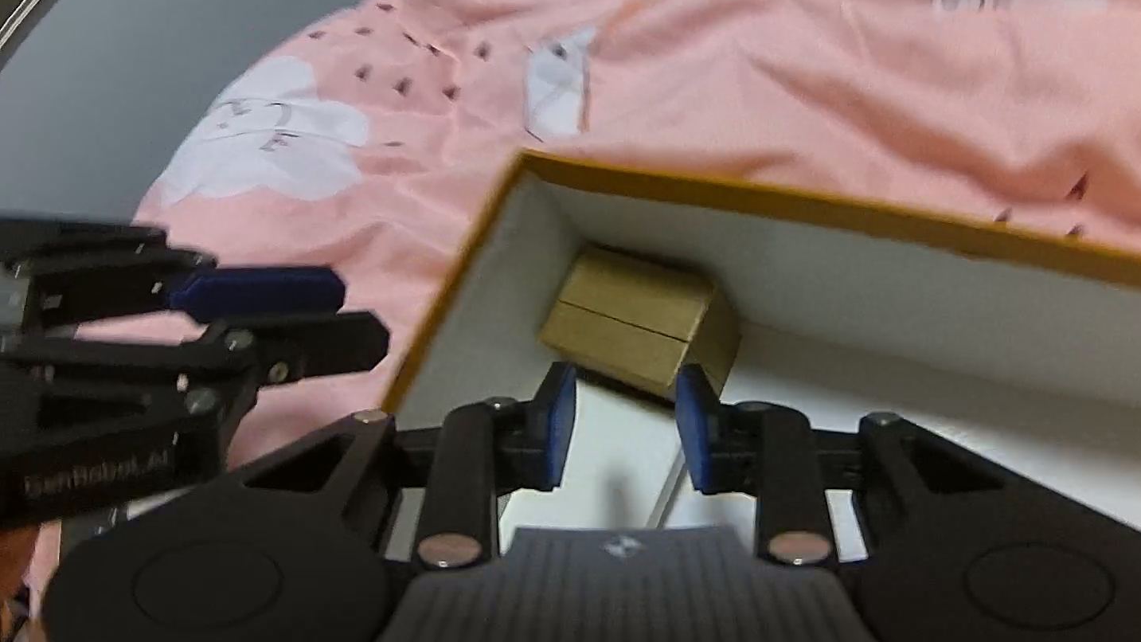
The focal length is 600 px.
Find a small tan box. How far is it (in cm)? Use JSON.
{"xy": [629, 319], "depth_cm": 21.8}
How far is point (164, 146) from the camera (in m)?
0.954
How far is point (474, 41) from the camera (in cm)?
42.4
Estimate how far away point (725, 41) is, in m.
0.332
